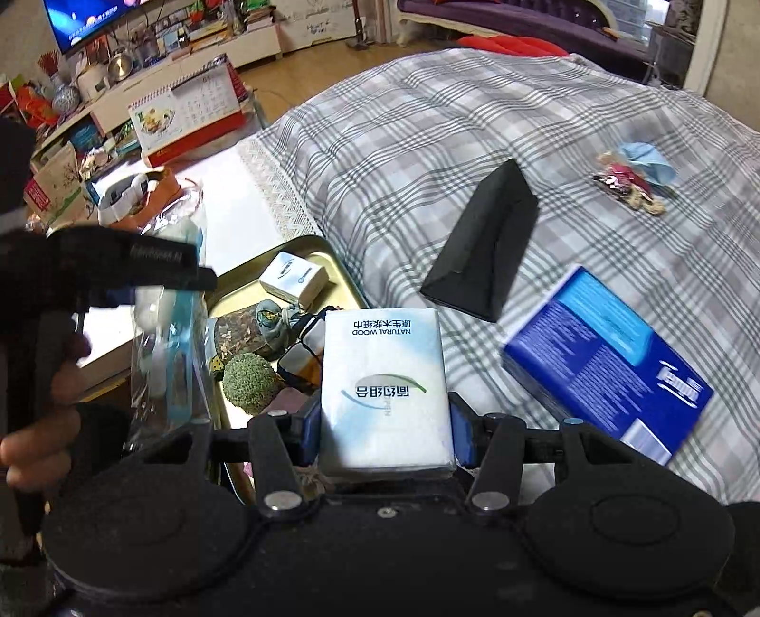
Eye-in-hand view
Looking at this photo, what's the depth of the small tissue pack near (294, 279)?
=> 39.7 cm
would the small tissue pack near (294, 279) be more than 10 cm across
Write 1 for yes and 0 for no.
=> 0
How wide does the hand have to open to take the white tissue pack near (386, 420)?
=> 4.3 cm
Seen from the camera, which is farther off, the green scrubber ball or the gold tray?
=> The gold tray
